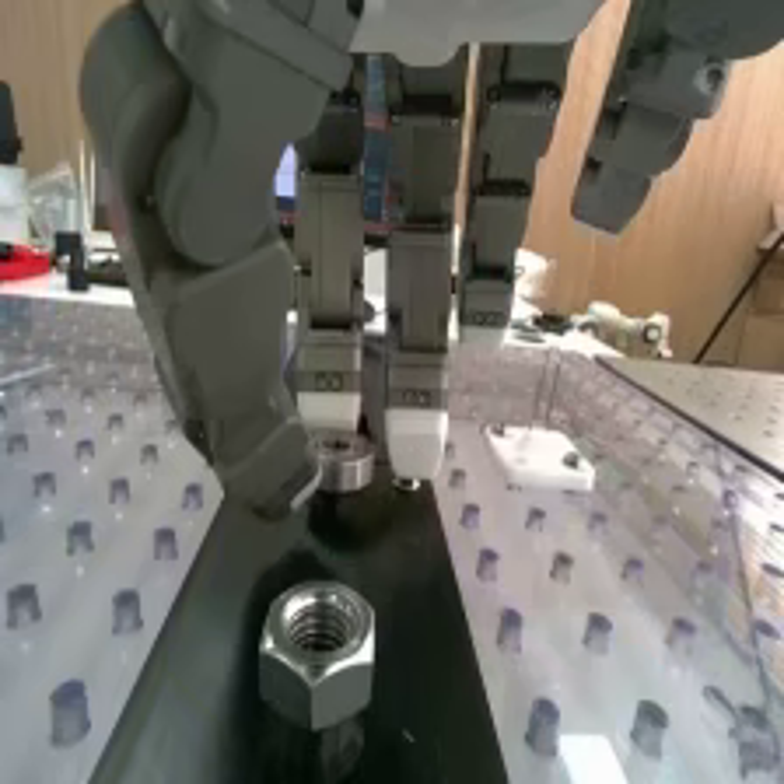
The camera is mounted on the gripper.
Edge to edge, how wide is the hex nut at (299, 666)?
1.8 cm.
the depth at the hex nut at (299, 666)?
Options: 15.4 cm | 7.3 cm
7.3 cm
